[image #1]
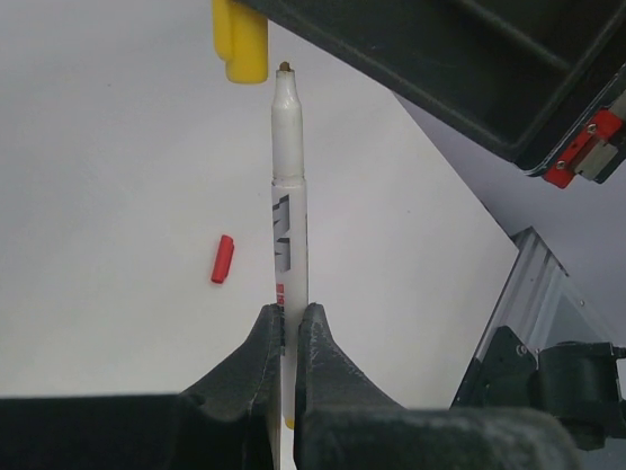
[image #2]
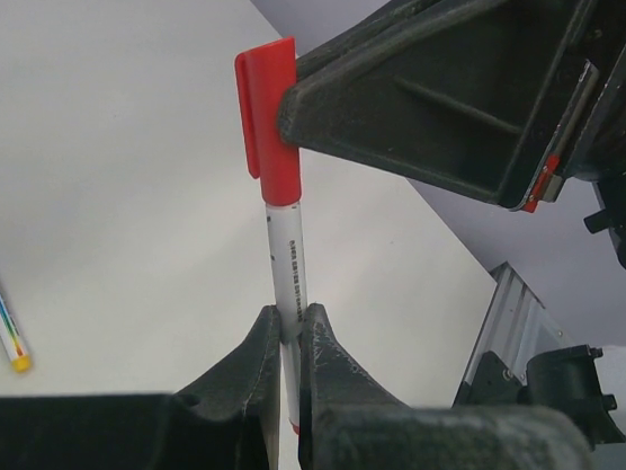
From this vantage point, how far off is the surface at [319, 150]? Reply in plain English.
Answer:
The depth is 11.2 cm.
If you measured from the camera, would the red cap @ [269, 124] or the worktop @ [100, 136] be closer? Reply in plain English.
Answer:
I'd say the red cap.
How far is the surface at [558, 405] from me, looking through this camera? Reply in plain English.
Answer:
The depth is 38.5 cm.
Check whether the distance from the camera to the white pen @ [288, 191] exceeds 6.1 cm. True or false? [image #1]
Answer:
True.
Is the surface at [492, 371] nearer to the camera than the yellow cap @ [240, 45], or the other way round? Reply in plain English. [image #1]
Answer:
the yellow cap @ [240, 45]
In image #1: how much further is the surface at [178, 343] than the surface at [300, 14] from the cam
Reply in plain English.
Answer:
23.8 cm.
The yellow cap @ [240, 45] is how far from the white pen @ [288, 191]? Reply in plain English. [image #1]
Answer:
I get 3.9 cm.
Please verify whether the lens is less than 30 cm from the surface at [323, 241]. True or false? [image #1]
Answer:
False.
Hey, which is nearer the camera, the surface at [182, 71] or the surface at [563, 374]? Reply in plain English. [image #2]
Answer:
I'd say the surface at [563, 374].
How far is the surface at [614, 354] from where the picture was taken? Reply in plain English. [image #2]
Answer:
The depth is 38.2 cm.
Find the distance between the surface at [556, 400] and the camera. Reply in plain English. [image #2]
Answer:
Roughly 38.7 cm from the viewpoint.
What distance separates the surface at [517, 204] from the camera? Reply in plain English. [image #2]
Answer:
Maybe 14.0 cm.
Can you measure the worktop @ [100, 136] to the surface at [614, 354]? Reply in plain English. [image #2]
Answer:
About 50.2 cm, straight-line.
